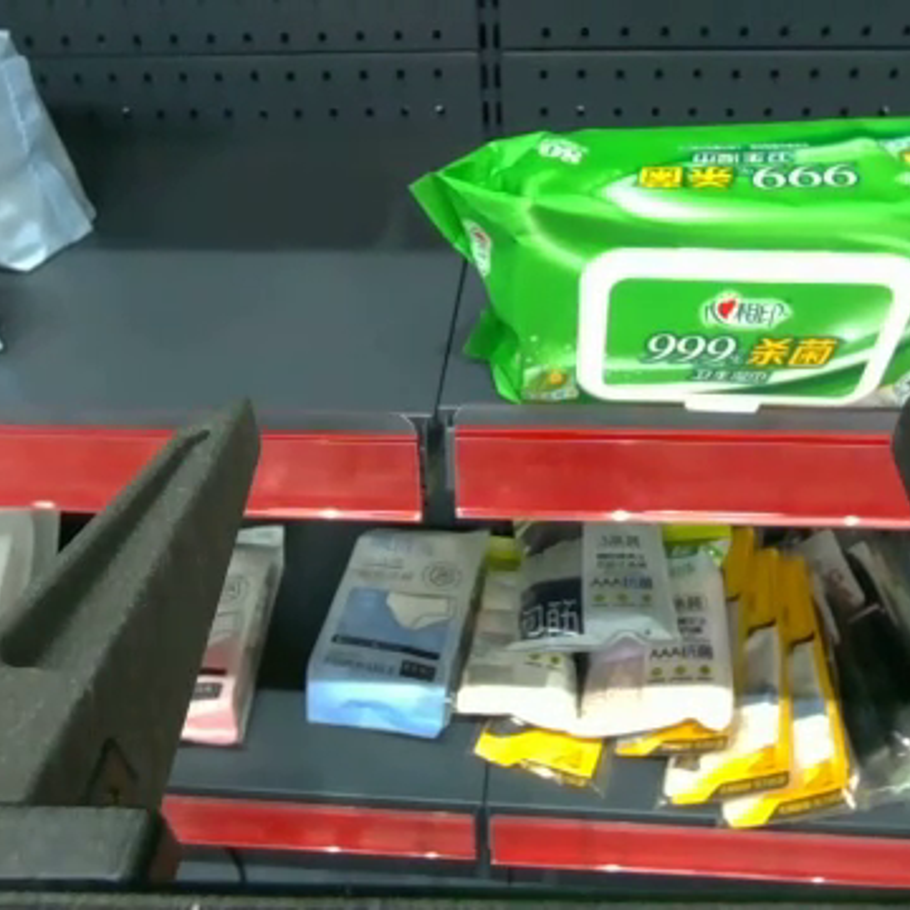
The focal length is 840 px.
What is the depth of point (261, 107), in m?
0.555
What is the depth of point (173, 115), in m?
0.558
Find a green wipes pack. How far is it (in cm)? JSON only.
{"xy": [752, 254], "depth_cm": 27.4}
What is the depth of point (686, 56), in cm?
51.9
